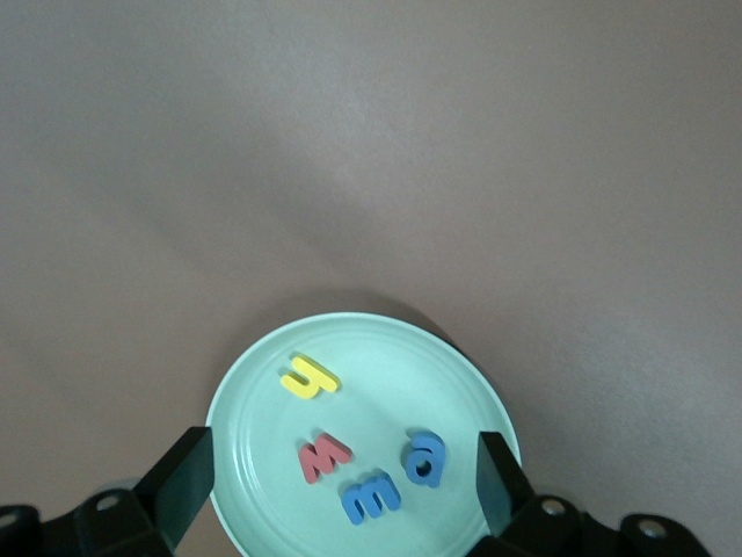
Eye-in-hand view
If the jaws kept going straight ahead, would they pass within 2 cm of the pale mint-green plastic plate at [408, 383]?
Answer:
no
If we only count the gripper's forward direction, how far is the pale mint-green plastic plate at [408, 383] from the fingertips, in cm? Leave out the unit.
Answer:
12.5
